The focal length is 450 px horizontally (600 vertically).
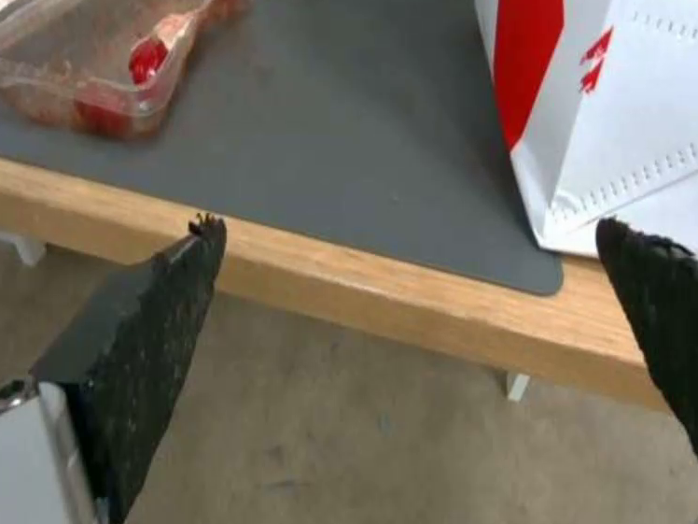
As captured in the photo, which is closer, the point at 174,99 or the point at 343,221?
the point at 343,221

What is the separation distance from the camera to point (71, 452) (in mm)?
71

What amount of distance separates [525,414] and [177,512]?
0.810 m

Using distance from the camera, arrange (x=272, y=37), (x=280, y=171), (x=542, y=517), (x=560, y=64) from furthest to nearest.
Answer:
(x=542, y=517), (x=272, y=37), (x=280, y=171), (x=560, y=64)

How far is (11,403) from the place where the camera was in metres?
0.066

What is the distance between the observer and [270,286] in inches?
9.25

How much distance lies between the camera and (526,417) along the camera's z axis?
1134 millimetres

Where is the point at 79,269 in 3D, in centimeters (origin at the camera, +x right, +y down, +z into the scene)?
(-71.3, 1.3, 125.2)

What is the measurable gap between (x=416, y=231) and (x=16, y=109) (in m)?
0.233

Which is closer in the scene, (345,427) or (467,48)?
(467,48)

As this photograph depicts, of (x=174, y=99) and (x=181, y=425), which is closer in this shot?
(x=174, y=99)

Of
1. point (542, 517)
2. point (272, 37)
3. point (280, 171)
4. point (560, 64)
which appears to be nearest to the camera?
point (560, 64)

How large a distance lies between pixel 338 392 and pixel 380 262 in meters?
0.912

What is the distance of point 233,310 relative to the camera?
122.2cm

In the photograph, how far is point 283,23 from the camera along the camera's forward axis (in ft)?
1.265

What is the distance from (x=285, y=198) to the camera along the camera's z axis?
0.256 meters

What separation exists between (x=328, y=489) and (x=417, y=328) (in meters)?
0.832

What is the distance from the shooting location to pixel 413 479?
101.4cm

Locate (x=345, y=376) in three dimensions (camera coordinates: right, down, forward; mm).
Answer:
(-8, 212, 1143)

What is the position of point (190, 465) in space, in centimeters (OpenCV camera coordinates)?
(-33.0, 31.8, 98.9)

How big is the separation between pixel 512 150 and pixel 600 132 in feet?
0.169

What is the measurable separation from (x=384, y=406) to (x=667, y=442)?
0.742 m

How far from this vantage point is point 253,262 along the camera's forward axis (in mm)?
229
